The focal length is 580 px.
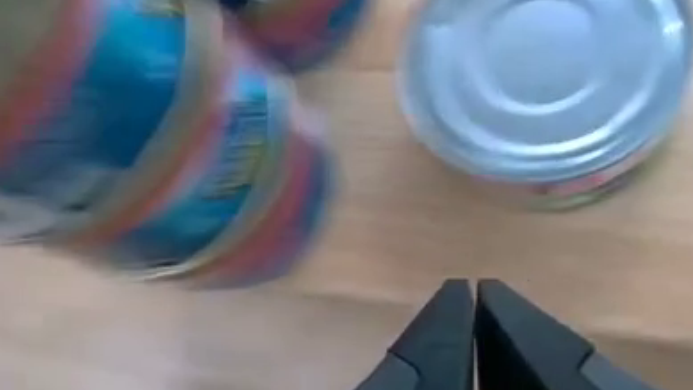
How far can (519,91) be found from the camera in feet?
0.51

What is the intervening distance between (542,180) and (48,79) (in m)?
0.12

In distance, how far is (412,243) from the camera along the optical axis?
19.9 centimetres

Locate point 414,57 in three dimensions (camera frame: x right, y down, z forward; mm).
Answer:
(21, -41, 173)

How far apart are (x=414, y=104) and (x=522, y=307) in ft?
0.30

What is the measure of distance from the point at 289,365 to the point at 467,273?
0.10 meters

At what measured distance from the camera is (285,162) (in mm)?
187

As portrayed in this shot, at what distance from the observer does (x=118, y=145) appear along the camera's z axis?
0.454ft

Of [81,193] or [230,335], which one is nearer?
[81,193]

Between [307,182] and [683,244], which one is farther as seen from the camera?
[307,182]

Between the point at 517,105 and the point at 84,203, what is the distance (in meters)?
0.11

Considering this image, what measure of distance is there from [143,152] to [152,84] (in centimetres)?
1.6

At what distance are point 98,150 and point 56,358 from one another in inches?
8.43

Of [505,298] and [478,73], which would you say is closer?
[505,298]

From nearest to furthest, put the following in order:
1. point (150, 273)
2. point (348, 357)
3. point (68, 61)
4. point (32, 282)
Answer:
1. point (68, 61)
2. point (150, 273)
3. point (348, 357)
4. point (32, 282)

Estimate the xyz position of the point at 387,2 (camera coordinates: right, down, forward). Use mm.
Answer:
(18, -79, 238)

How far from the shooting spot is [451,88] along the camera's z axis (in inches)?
6.50

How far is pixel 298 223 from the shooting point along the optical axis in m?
0.20

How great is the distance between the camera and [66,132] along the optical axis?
12.9 cm

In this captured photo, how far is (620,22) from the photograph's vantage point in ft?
0.49

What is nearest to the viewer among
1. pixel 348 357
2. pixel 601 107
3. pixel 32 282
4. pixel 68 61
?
pixel 68 61

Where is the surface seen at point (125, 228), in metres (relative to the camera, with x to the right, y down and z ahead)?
(-0.056, 0.009, 0.156)

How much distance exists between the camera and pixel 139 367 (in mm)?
285
